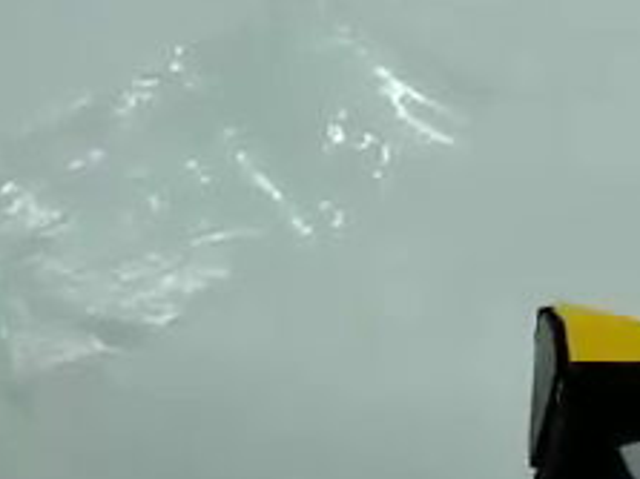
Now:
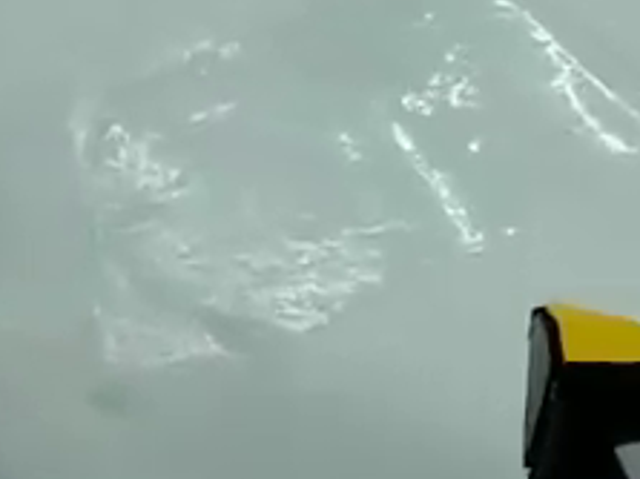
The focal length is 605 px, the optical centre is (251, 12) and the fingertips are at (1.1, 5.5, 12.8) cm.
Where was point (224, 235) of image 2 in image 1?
[98, 258]
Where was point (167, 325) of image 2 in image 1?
[58, 334]
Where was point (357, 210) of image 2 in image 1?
[208, 224]
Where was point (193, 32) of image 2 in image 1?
[77, 85]
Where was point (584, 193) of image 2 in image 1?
[416, 188]
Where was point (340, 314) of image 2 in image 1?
[192, 309]
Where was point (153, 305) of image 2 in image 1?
[46, 320]
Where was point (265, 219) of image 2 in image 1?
[132, 240]
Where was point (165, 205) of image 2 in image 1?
[49, 239]
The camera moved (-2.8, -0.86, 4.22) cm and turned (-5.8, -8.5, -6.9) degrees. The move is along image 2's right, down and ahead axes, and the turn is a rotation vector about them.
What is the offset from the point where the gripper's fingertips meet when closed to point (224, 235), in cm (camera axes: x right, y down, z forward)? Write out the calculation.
Match in image 1: (98, 258)
Lens distortion: too large to triangulate
Estimated depth ≈ 21.0 cm
Right of the camera ≈ -1.0 cm
Down from the camera ≈ 8.2 cm
Offset = (right, down, depth) - fingertips = (-1.0, 8.2, 21.0) - (1.1, 5.5, 12.8) = (-2.1, 2.7, 8.2) cm
Between the fingers? no
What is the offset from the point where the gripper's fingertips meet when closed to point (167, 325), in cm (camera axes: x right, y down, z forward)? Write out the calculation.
Match in image 1: (58, 334)
Lens distortion: too large to triangulate
Estimated depth ≈ 18.3 cm
Right of the camera ≈ -2.8 cm
Down from the camera ≈ 10.6 cm
Offset = (right, down, depth) - fingertips = (-2.8, 10.6, 18.3) - (1.1, 5.5, 12.8) = (-3.9, 5.1, 5.5) cm
Between the fingers? no
